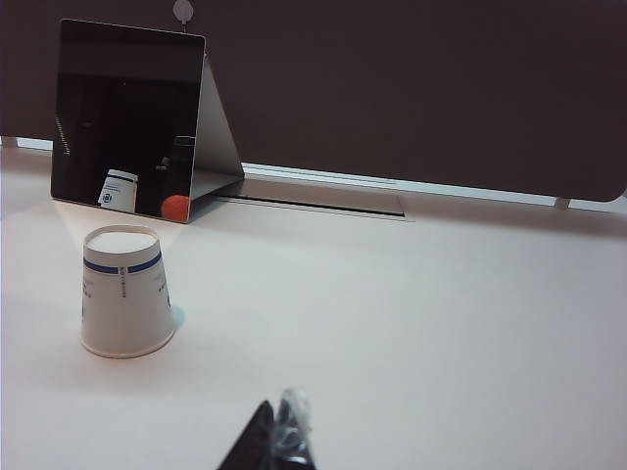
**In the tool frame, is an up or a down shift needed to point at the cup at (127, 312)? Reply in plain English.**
Move the gripper down.

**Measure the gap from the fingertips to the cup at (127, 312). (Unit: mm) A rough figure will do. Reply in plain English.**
I'd put it at 279 mm.

